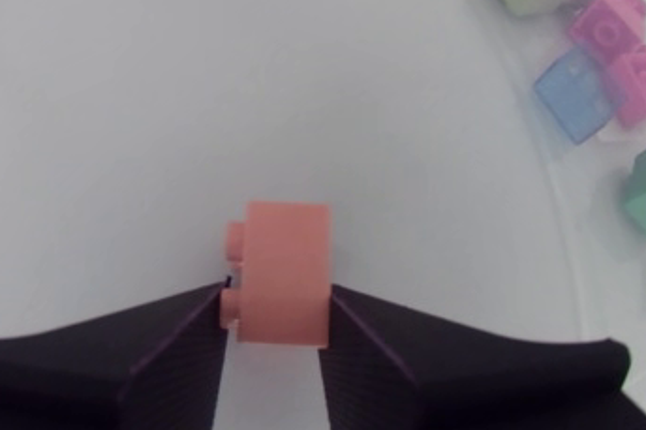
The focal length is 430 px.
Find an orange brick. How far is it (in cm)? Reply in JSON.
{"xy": [284, 271], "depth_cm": 9.2}
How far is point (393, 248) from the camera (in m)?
0.125
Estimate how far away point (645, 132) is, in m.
0.157
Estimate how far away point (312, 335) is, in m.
0.088
